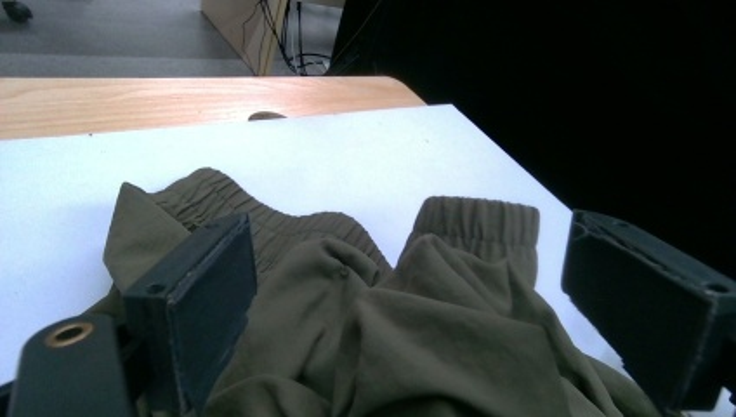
pixel column 492, row 357 observed depth (cm) ... 8.3
pixel column 2, row 270 observed depth (cm) ... 17.0
pixel column 85, row 66 observed depth (cm) ... 120.9
pixel column 235, row 198 observed depth (cm) ... 22.6
pixel column 120, row 56 observed depth (cm) ... 130.8
pixel column 7, row 254 observed depth (cm) ... 17.5
sensor-to-pixel column 341, row 54 distance (cm) ... 136.9
dist pixel column 120, row 56 to pixel column 341, row 54 (cm) ... 77.1
